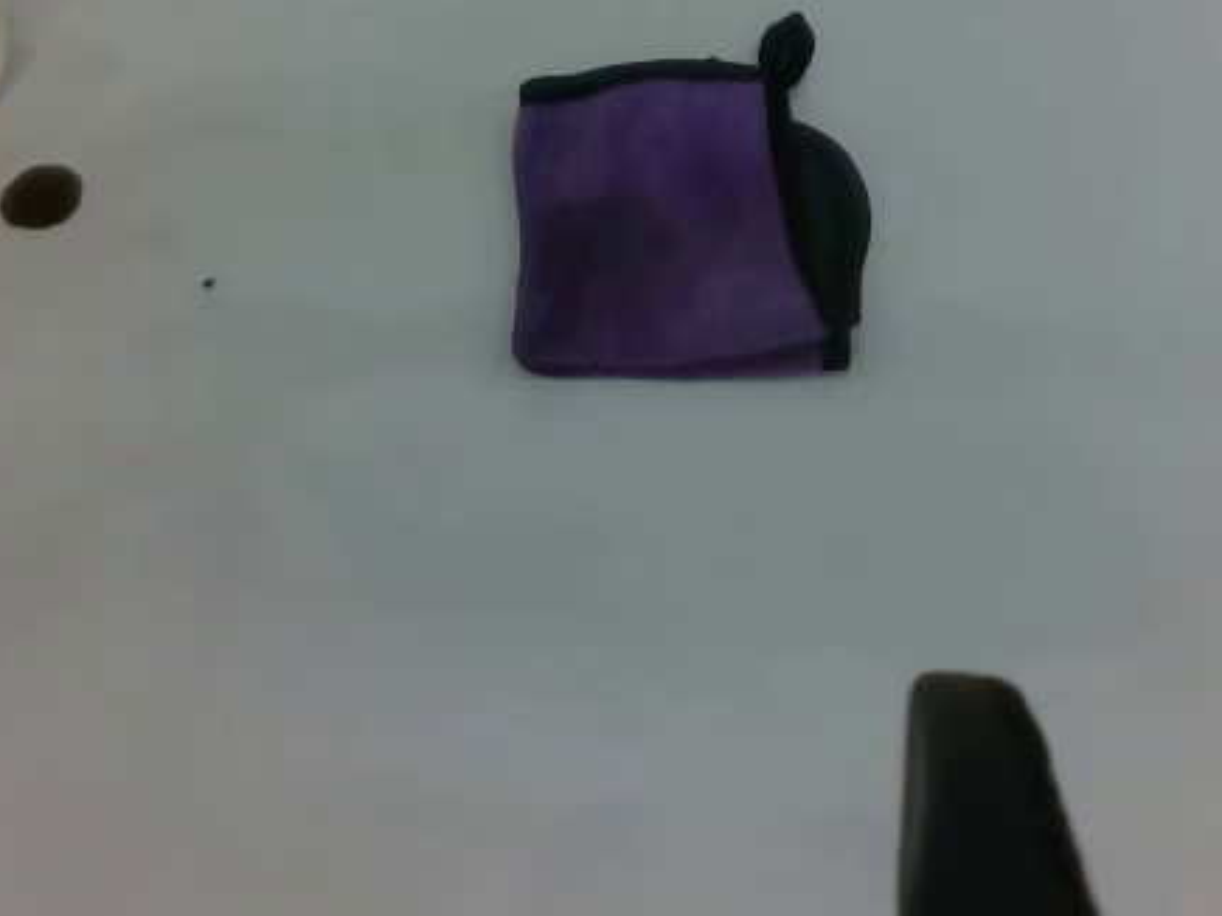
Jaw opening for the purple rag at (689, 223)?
approximately 12.0 centimetres
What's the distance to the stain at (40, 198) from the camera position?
approximately 60.8 centimetres
